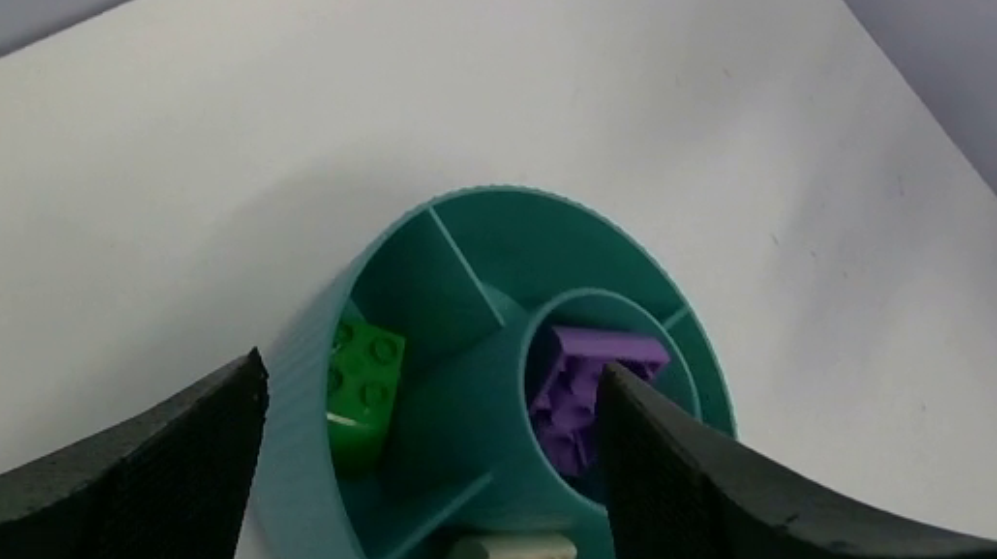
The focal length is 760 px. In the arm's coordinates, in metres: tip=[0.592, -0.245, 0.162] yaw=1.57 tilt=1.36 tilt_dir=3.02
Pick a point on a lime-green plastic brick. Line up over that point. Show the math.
Lime-green plastic brick: at (366, 354)
Where the gripper would land: (342, 427)
Gap right in the picture ≈ 0.022 m
Gap up in the picture ≈ 0.038 m
Picture right, in the arm's axes = (cos(yaw), sin(yaw)) = (cos(1.57), sin(1.57)) = (0.001, 1.000)
Picture up, in the arm's axes = (-sin(yaw), cos(yaw)) = (-1.000, 0.001)
Move = gap right · picture right + gap up · picture up = 0.022 · (0.001, 1.000) + 0.038 · (-1.000, 0.001) = (-0.038, 0.022) m
Goal = tip + move = (0.592, -0.245) + (-0.038, 0.022) = (0.554, -0.223) m
Length of the move = √((-0.038)² + 0.022²) = 0.044 m
Lined up before moving (within 0.02 m)? 0.044 ≥ 0.02, so no
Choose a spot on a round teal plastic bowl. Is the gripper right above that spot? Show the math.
Round teal plastic bowl: at (461, 441)
Where the gripper would land: (342, 427)
Gap right in the picture ≈ 0.038 m
Gap up in the picture ≈ 0.004 m
Picture right, in the arm's axes = (cos(yaw), sin(yaw)) = (cos(1.57), sin(1.57)) = (0.001, 1.000)
Picture up, in the arm's axes = (-sin(yaw), cos(yaw)) = (-1.000, 0.001)
Move = gap right · picture right + gap up · picture up = 0.038 · (0.001, 1.000) + 0.004 · (-1.000, 0.001) = (-0.004, 0.038) m
Goal = tip + move = (0.592, -0.245) + (-0.004, 0.038) = (0.588, -0.207) m
Length of the move = √((-0.004)² + 0.038²) = 0.038 m
Lined up (within 0.02 m)? 0.038 ≥ 0.02, so no
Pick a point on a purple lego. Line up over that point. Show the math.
Purple lego: at (577, 354)
Where the gripper would land: (342, 427)
Gap right in the picture ≈ 0.054 m
Gap up in the picture ≈ 0.022 m
Picture right, in the arm's axes = (cos(yaw), sin(yaw)) = (cos(1.57), sin(1.57)) = (0.001, 1.000)
Picture up, in the arm's axes = (-sin(yaw), cos(yaw)) = (-1.000, 0.001)
Move = gap right · picture right + gap up · picture up = 0.054 · (0.001, 1.000) + 0.022 · (-1.000, 0.001) = (-0.022, 0.054) m
Goal = tip + move = (0.592, -0.245) + (-0.022, 0.054) = (0.570, -0.191) m
Length of the move = √((-0.022)² + 0.054²) = 0.058 m
Lined up before moving (within 0.02 m)? 0.058 ≥ 0.02, so no
